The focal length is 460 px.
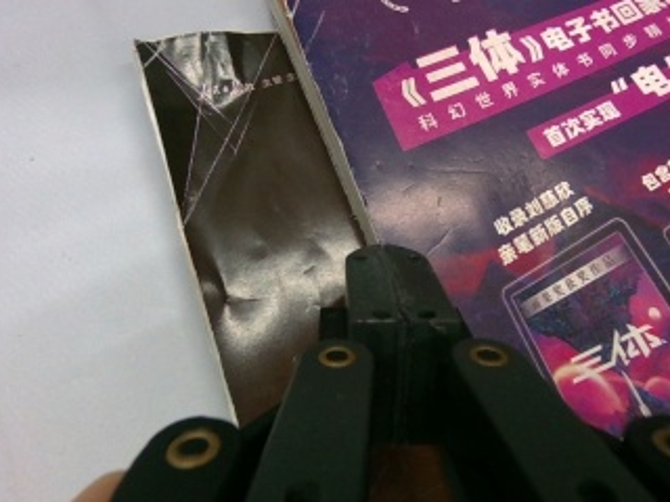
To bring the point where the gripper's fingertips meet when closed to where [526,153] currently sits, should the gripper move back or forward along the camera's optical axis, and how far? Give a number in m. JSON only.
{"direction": "forward", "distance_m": 0.019}

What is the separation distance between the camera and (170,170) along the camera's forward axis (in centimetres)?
12.0

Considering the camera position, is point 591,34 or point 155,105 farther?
point 591,34

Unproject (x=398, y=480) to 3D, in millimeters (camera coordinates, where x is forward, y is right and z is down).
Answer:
(84, 12, 43)

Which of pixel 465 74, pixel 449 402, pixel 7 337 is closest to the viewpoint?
pixel 449 402

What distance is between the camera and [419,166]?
0.128 meters

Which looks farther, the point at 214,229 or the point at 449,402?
the point at 214,229

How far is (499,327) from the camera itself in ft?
0.342

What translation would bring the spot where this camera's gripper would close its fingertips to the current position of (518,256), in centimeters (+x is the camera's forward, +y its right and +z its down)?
(0.9, 3.8, -0.6)

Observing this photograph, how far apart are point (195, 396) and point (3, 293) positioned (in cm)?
5.7

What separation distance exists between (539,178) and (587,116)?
29 millimetres

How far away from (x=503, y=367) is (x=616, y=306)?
7.3 centimetres

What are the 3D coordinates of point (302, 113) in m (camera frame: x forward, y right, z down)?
(0.135, -0.009, -0.041)

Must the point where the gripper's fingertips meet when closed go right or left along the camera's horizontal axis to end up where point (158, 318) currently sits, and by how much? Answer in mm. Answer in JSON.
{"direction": "left", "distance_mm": 57}

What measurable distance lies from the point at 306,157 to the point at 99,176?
0.059m

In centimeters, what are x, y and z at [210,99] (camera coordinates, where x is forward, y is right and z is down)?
(13.1, -3.6, -4.3)

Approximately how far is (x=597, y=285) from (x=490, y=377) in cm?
7.6

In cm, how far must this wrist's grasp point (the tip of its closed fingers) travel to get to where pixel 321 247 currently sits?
2.0

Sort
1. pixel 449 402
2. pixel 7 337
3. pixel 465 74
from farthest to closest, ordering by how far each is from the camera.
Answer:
pixel 465 74 > pixel 7 337 > pixel 449 402

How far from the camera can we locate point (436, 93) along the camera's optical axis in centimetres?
13.6

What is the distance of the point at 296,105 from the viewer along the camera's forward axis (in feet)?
0.444

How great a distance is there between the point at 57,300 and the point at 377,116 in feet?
0.324

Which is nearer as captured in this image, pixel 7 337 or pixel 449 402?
pixel 449 402

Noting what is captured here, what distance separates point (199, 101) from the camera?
0.425 ft

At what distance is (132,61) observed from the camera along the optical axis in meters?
0.147

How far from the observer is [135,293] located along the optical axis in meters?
0.117

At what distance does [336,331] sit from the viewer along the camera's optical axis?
0.278ft
